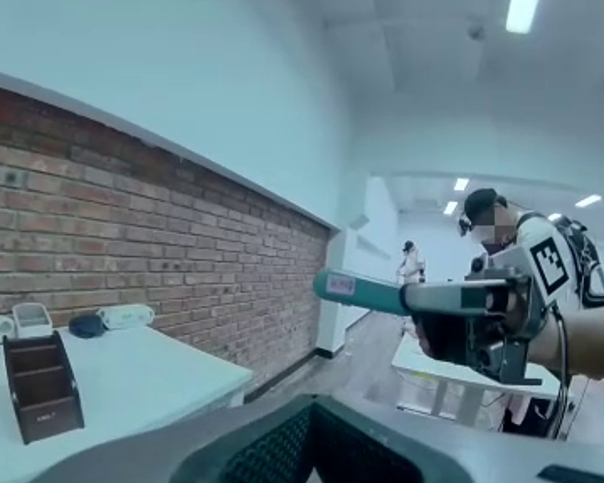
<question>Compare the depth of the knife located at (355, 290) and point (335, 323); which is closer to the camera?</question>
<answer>knife located at (355, 290)</answer>
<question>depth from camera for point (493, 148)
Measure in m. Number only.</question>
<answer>2.03</answer>
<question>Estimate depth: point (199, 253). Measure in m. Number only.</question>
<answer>1.15</answer>
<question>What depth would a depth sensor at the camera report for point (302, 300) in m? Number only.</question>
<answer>2.18</answer>
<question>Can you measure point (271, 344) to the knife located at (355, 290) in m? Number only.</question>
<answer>1.72</answer>
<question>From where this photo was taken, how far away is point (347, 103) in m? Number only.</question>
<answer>2.48</answer>
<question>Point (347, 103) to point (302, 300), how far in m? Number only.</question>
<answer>2.02</answer>
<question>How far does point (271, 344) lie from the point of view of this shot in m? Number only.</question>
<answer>1.76</answer>
